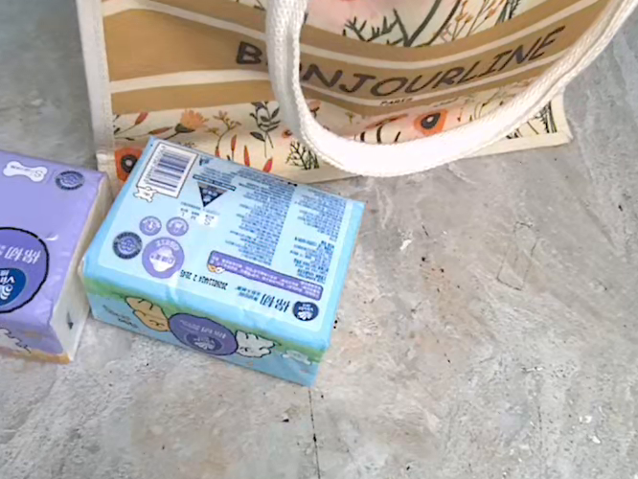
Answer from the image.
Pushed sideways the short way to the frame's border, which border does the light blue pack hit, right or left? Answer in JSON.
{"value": "left"}
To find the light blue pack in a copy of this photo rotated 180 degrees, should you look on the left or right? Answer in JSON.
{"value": "right"}
